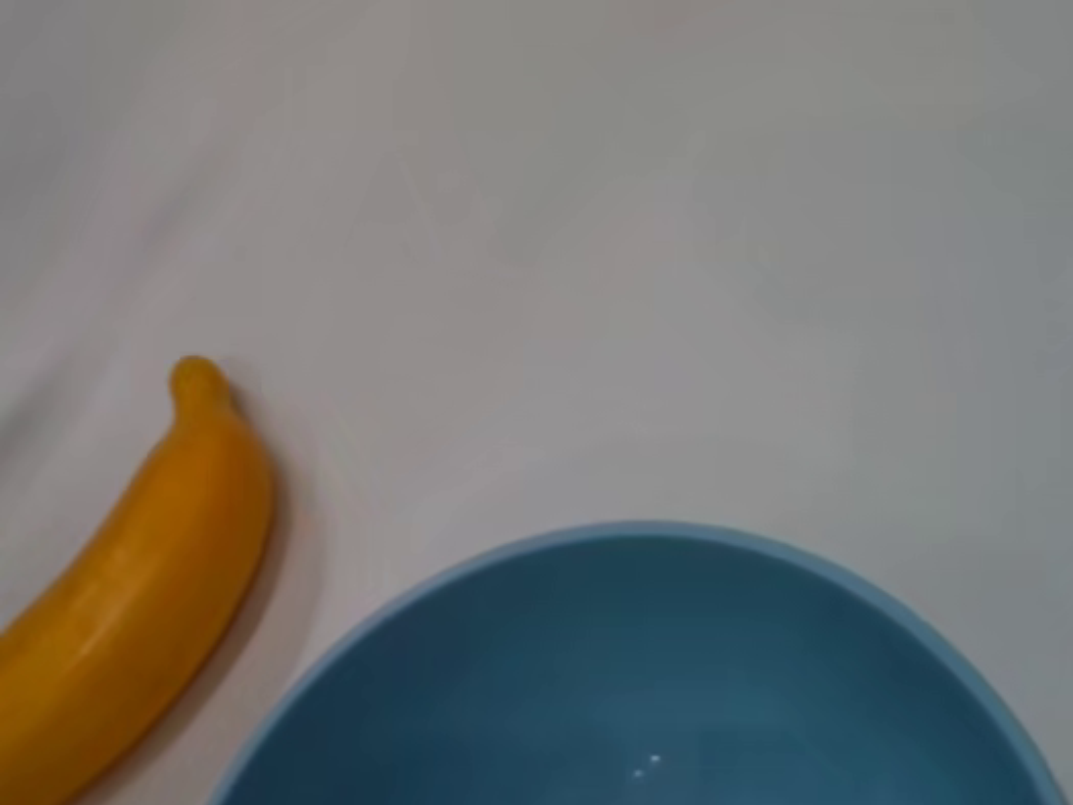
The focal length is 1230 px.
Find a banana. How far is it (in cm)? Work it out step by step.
Location: (123, 595)
Endpoints: (62, 577), (201, 667)
Span in the image = sqrt((201 - 62)^2 + (667 - 577)^2) = 166 px
Physical span: about 3.9 cm
Distance = focal length * physical span / span in the image = 1230 * 3.9 / 166 = 28.9 cm
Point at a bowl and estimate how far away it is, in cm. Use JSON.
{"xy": [655, 759], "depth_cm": 25.4}
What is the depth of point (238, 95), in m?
0.42
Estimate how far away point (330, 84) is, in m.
0.41
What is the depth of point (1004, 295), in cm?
29.8
